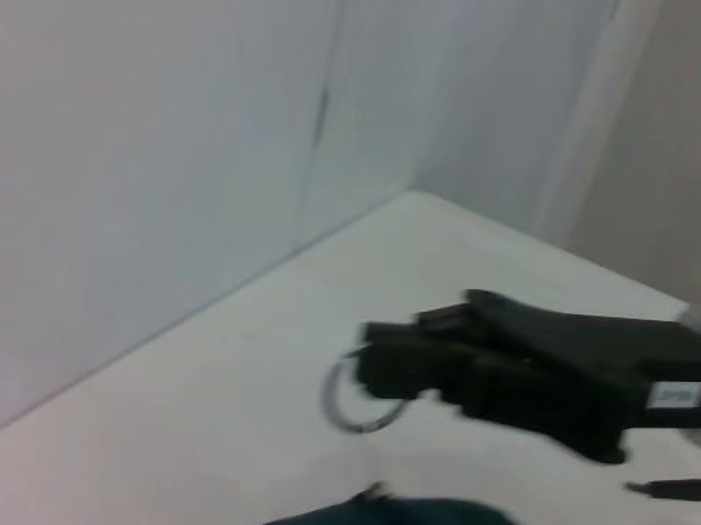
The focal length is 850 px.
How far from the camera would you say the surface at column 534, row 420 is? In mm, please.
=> Looks like 334mm.
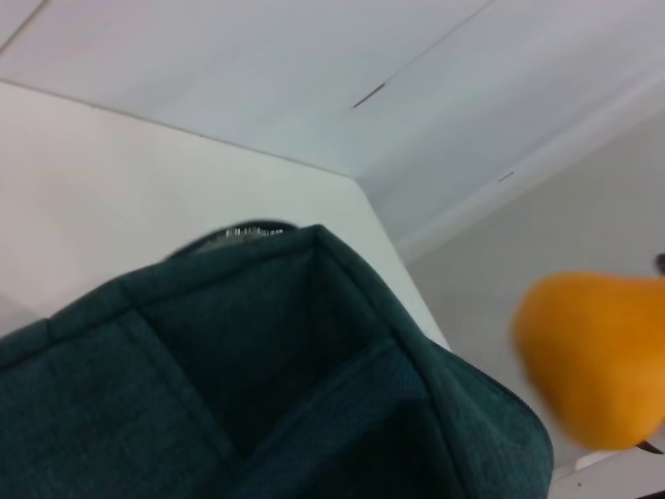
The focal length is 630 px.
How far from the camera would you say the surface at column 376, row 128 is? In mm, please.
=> Looks like 771mm.
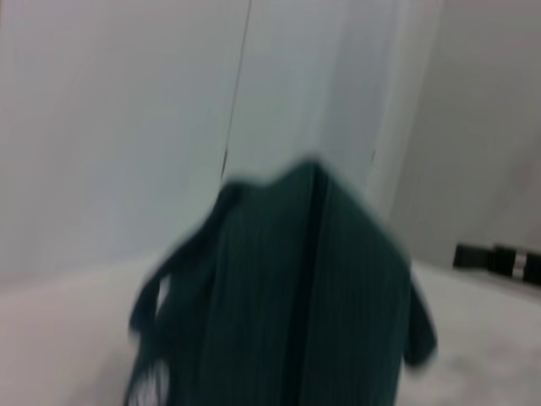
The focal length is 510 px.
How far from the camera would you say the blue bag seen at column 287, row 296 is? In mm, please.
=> Looks like 224mm.
